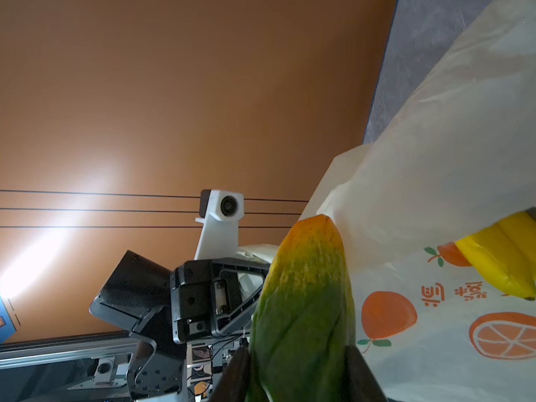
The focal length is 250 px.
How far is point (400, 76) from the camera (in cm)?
43.6
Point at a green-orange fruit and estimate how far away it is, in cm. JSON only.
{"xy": [304, 317], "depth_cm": 8.3}
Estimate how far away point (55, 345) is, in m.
0.62
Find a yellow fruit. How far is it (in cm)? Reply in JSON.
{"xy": [487, 248], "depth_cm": 22.0}
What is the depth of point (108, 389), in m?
0.57
